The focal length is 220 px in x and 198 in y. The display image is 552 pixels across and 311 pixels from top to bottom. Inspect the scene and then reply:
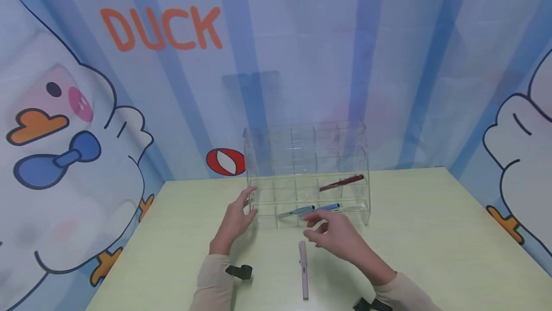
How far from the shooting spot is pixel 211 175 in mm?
812

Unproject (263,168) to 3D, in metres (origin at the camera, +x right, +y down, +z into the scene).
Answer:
(-0.046, 0.046, 0.754)

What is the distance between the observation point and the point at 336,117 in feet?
2.064

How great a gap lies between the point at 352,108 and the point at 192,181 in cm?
60.9

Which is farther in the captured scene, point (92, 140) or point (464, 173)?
point (464, 173)

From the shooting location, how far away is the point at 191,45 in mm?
511

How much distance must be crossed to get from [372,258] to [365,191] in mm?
252

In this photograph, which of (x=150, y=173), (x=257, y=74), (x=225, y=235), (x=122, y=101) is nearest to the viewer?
(x=225, y=235)

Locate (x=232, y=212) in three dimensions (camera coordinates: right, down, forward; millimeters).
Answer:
(-103, 148, 525)

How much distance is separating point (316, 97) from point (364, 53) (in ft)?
0.520

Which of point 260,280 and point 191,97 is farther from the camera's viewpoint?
point 191,97

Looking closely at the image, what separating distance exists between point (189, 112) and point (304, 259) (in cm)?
52.8

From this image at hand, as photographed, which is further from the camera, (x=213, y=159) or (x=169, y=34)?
(x=213, y=159)

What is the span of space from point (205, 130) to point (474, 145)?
2.562 feet

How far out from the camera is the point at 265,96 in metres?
0.589

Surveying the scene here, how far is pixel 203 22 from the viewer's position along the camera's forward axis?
1.581 ft

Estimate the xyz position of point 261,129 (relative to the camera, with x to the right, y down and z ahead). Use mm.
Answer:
(-46, -86, 655)

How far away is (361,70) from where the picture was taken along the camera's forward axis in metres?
0.569

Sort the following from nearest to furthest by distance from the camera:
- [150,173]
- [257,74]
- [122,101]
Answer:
[257,74] < [122,101] < [150,173]

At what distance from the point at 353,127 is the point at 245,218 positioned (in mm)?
402

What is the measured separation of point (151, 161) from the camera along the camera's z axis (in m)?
0.741

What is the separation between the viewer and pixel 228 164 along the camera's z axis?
76.1 cm

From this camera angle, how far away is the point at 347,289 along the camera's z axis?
0.483 m
